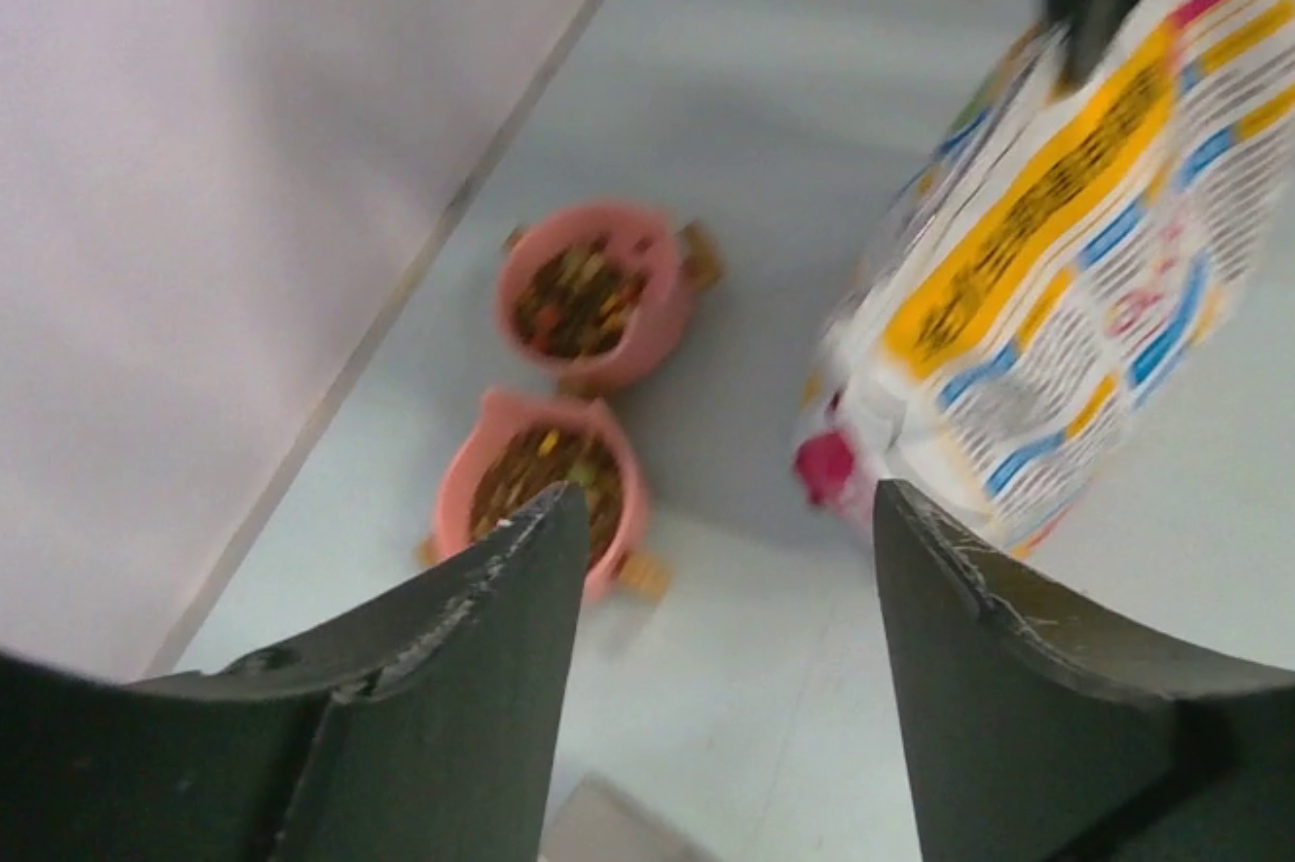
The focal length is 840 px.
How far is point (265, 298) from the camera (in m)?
0.57
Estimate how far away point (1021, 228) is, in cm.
28.2
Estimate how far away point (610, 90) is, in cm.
69.8
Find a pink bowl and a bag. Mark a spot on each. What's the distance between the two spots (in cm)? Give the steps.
Pink bowl: at (647, 248), depth ~ 57.6 cm
Bag: at (1060, 259), depth ~ 29.7 cm
Gap in the image plane ~ 18.4 cm
Depth gap = 57.6 - 29.7 = 27.9 cm
Distance = sqrt(gap in the image plane**2 + depth gap**2) = sqrt(18.4**2 + 27.9**2) = 33.4 cm
